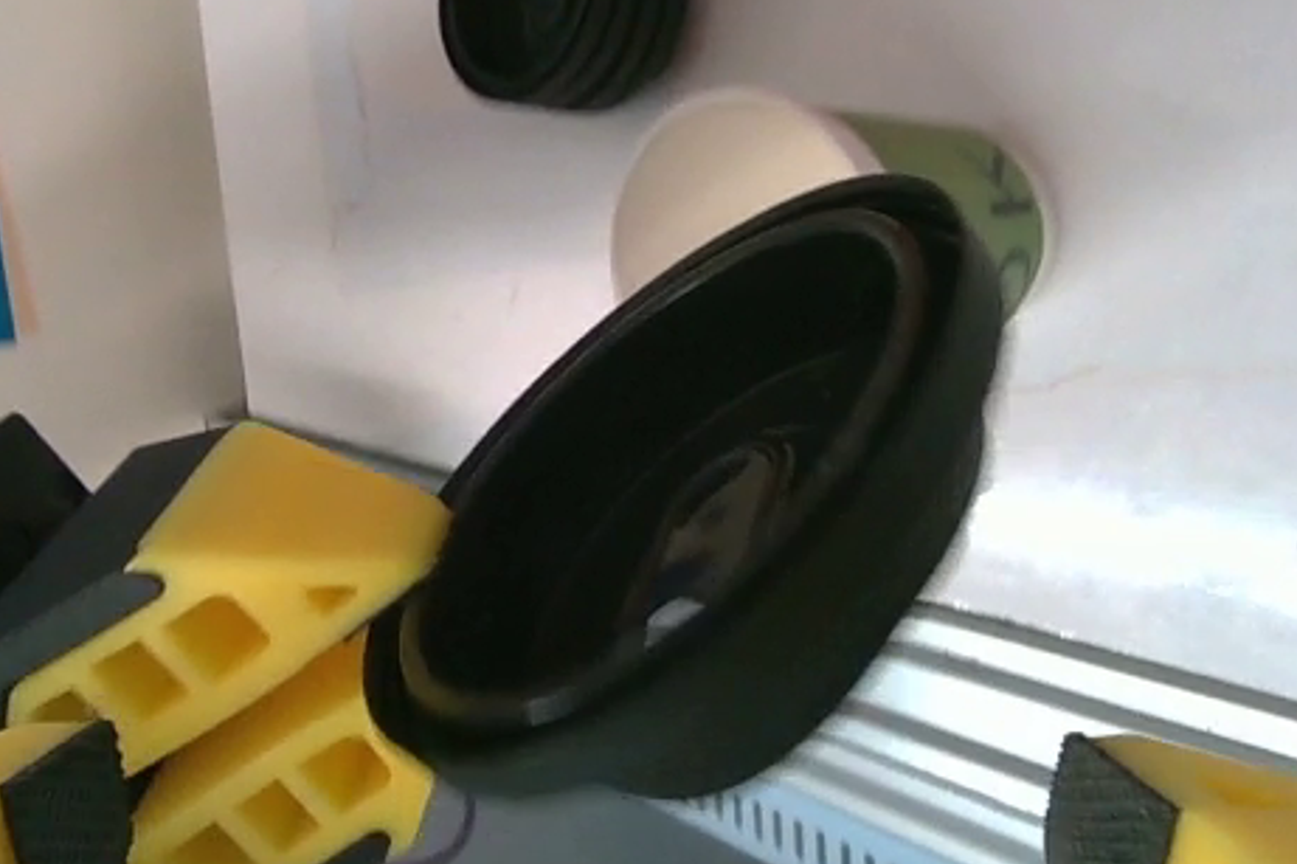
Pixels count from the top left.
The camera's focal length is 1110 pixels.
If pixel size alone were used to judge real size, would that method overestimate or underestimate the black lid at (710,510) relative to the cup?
Overestimate.
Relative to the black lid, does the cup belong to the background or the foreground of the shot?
The background.
